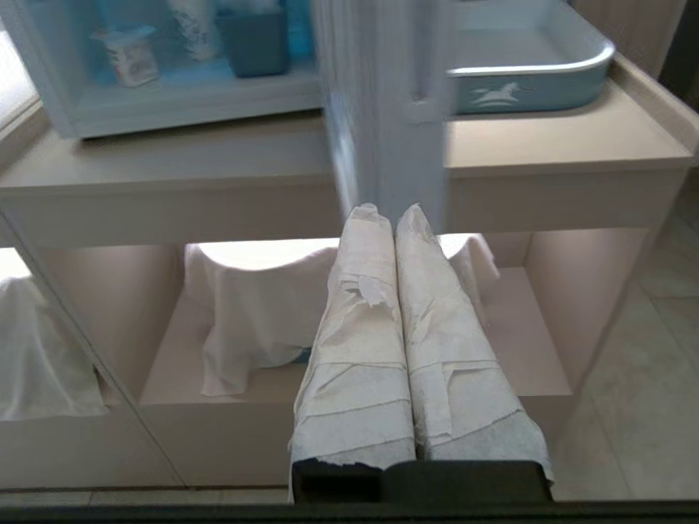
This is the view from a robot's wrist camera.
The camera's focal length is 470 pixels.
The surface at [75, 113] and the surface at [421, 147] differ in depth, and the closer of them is the surface at [421, 147].
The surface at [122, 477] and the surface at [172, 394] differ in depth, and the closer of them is the surface at [172, 394].
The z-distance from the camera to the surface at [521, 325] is 96.4 centimeters.
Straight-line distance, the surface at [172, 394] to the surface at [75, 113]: 54.1 centimeters.
